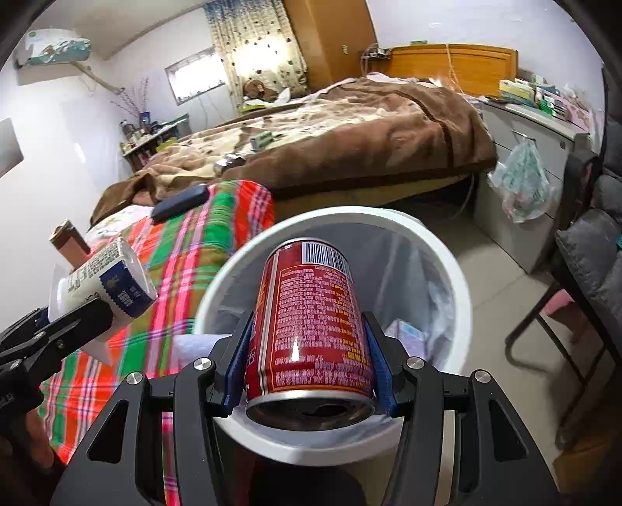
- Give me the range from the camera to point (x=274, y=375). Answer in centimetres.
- From the viewpoint of this photo, point (x=274, y=375) is 7.2 cm away.
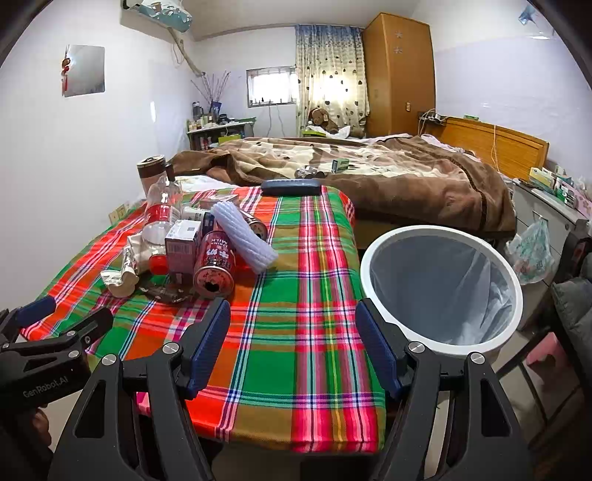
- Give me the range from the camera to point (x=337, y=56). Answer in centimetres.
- From the viewpoint of this photo, point (x=337, y=56) is 202.7 cm away.
